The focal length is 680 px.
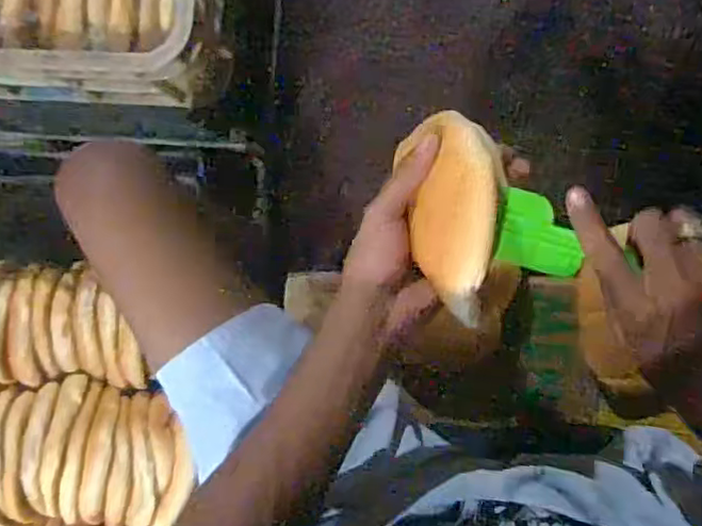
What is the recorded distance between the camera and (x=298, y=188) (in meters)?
0.878

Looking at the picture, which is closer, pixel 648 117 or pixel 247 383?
pixel 247 383

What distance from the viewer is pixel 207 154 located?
33.08 inches

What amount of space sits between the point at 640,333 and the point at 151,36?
581 mm

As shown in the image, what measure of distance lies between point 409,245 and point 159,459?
0.532 m

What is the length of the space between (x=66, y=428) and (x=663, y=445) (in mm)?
690

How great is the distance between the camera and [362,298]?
46.5cm

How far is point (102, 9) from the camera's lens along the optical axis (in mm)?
762

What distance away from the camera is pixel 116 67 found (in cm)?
72.8

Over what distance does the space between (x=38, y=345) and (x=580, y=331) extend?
2.216 ft

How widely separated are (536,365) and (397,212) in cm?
27.7

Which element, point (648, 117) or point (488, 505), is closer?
point (488, 505)

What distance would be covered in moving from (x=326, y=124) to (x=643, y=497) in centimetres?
57.0

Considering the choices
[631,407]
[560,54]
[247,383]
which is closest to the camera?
[247,383]

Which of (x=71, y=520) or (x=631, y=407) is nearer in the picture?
(x=631, y=407)

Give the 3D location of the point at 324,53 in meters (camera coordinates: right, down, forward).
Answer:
(-0.030, -0.249, 0.849)

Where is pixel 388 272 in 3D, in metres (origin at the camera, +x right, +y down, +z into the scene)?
(0.026, 0.007, 0.464)

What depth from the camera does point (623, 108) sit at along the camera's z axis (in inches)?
31.50

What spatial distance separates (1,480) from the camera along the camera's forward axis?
845 millimetres

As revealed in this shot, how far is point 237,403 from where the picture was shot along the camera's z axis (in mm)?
535

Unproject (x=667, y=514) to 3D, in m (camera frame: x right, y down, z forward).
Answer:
(0.250, 0.199, 0.506)

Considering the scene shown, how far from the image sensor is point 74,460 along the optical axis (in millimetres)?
839

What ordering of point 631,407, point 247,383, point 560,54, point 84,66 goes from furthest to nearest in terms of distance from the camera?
point 560,54, point 84,66, point 631,407, point 247,383
